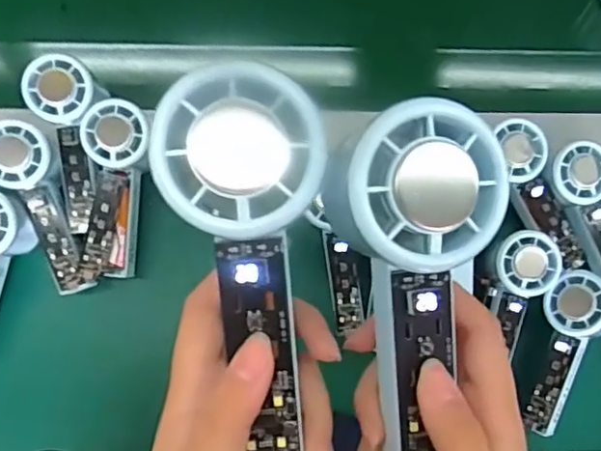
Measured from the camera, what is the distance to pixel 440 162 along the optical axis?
7.87 inches

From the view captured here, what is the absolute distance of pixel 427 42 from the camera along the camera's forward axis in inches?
31.44

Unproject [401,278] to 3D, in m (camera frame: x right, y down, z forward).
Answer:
(0.038, 0.020, 0.211)

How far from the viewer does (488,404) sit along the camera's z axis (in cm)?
20.7

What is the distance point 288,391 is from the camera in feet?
0.697

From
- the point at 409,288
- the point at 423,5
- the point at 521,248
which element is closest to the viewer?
the point at 409,288

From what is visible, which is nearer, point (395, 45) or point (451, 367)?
point (451, 367)

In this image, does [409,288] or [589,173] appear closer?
[409,288]

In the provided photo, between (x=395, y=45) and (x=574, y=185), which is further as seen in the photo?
(x=395, y=45)

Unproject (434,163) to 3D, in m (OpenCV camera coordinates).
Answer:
(0.047, -0.021, 0.200)

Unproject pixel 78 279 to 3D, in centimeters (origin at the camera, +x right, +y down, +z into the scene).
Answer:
(-19.2, 5.0, 52.5)

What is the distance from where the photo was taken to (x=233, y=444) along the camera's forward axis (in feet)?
0.645

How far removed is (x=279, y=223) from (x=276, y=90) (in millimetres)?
44

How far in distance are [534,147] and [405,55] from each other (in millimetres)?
358

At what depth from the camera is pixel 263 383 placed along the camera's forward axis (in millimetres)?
200

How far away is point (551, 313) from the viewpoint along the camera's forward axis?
1.629 ft

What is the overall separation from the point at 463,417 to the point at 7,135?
462mm

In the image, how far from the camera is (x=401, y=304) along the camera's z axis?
0.697 ft

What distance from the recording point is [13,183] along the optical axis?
51.8cm

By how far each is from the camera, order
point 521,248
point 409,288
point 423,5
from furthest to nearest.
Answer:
point 423,5 > point 521,248 > point 409,288

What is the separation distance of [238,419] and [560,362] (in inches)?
15.49

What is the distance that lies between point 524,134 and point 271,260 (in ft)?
1.239

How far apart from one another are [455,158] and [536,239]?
1.107 ft
